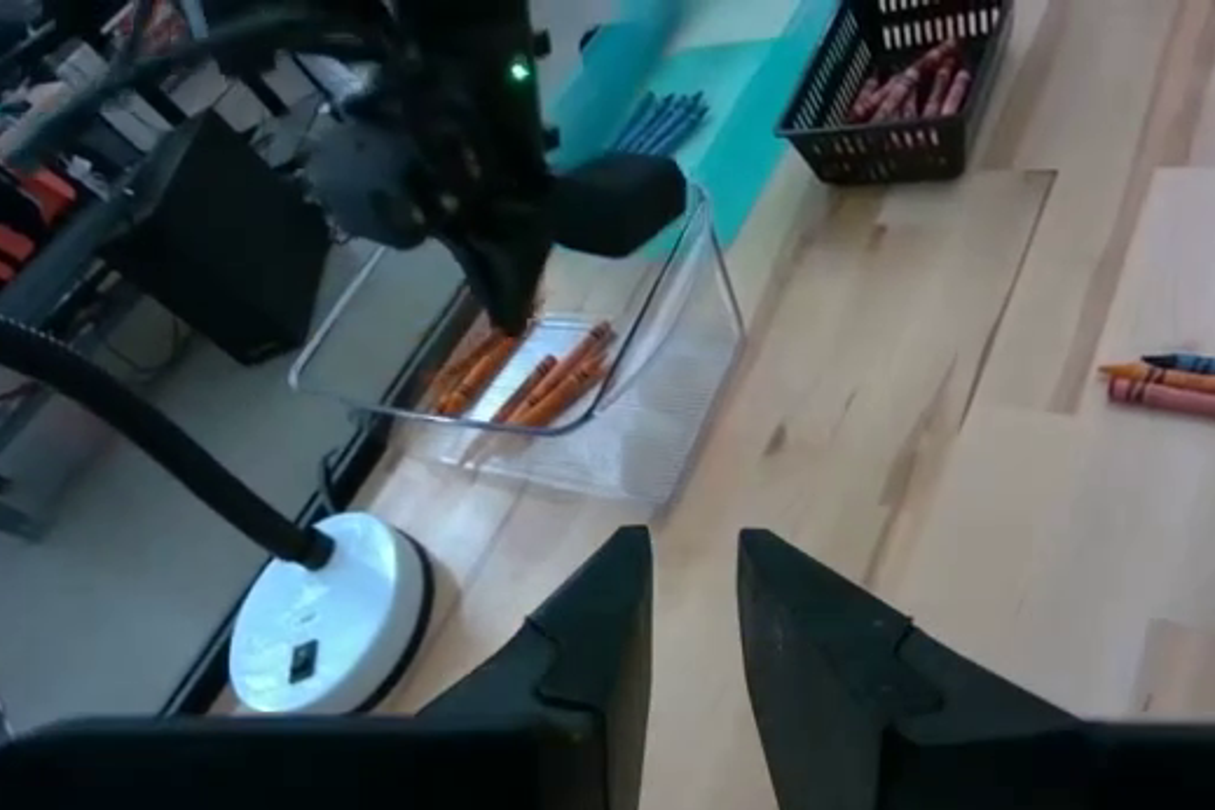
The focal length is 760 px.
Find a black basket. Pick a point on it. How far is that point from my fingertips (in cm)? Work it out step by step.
Where the fingertips would meet: pixel (697, 560), depth: about 11.0 cm
Black basket: pixel (850, 162), depth: about 45.1 cm
Ahead = object depth - fingertip depth = 45.1 - 11.0 = 34.1 cm
Right of the fingertips: about 12.4 cm
Down from the fingertips: about -17.8 cm
Distance = sqrt(ahead^2 + right^2 + down^2) = sqrt(34.1^2 + 12.4^2 + (-17.8)^2) = 40.4 cm
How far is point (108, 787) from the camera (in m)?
0.035
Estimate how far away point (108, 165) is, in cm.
238.1
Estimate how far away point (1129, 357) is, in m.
0.333
